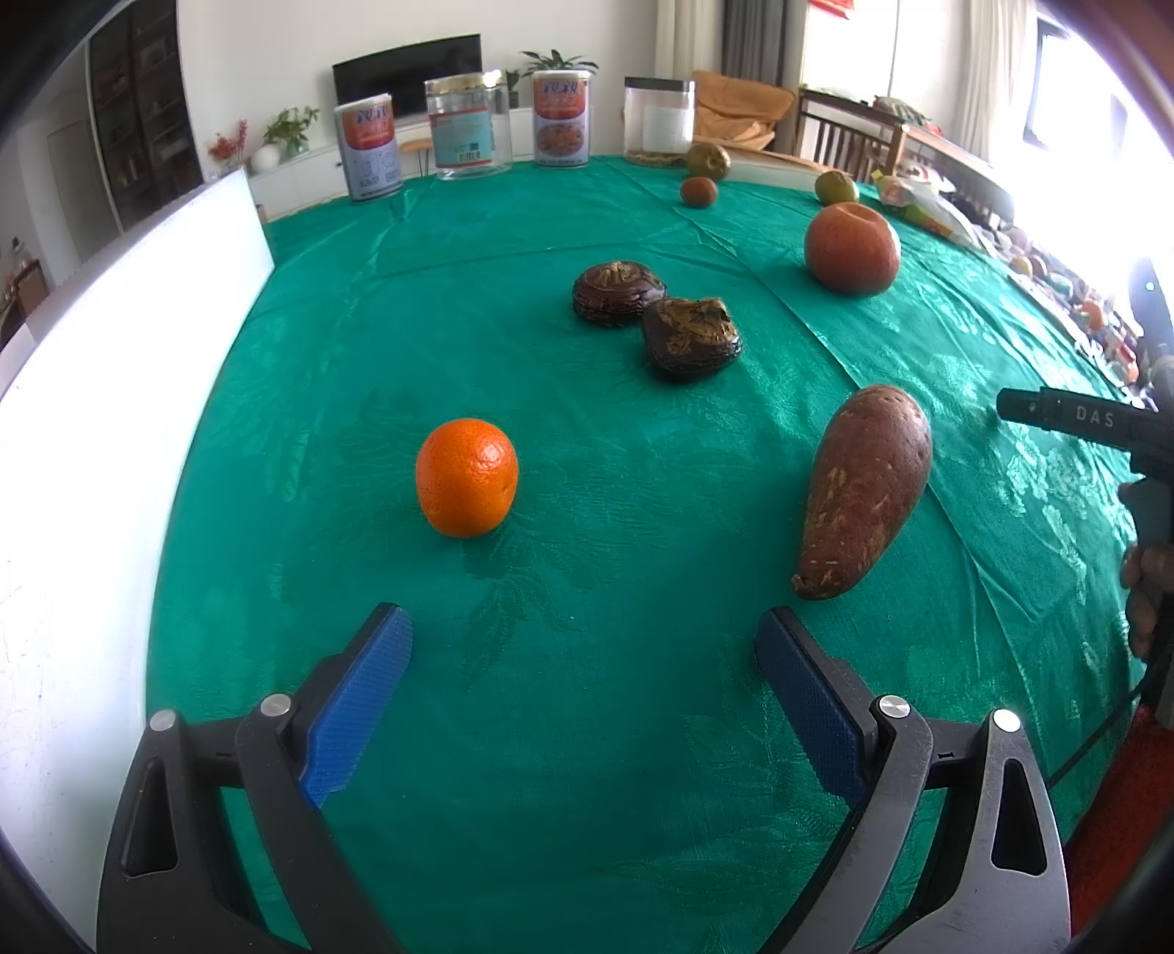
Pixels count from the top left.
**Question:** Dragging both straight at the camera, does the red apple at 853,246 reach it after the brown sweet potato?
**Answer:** Yes.

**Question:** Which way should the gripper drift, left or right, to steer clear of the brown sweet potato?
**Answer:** Left.

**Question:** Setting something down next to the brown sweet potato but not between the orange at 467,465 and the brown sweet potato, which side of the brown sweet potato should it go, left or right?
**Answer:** Right.

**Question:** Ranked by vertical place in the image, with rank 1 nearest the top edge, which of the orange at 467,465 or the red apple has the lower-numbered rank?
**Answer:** The red apple.

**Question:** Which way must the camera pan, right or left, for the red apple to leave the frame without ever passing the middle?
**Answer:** Left.

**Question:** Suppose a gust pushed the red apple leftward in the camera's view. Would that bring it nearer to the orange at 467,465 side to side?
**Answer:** Yes.

